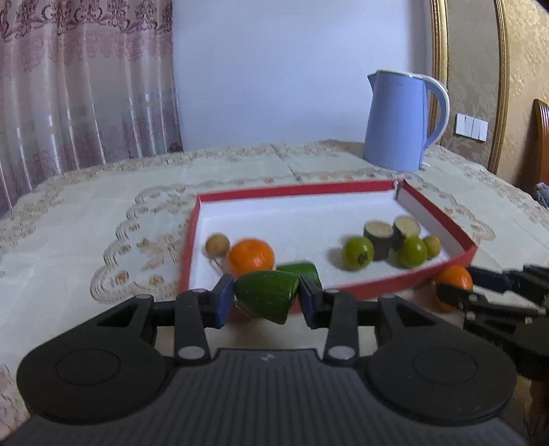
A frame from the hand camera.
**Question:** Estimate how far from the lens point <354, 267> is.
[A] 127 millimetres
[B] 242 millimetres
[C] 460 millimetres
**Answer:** B

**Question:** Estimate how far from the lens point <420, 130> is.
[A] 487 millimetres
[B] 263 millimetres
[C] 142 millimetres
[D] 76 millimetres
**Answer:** A

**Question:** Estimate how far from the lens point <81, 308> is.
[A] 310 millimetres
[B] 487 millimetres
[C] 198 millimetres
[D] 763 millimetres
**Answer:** C

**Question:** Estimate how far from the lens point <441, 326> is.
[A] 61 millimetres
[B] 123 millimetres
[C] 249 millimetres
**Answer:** A

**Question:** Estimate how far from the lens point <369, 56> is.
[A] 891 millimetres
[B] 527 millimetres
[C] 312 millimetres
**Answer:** A

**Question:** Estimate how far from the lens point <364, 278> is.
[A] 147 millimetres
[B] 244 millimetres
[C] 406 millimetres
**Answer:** B

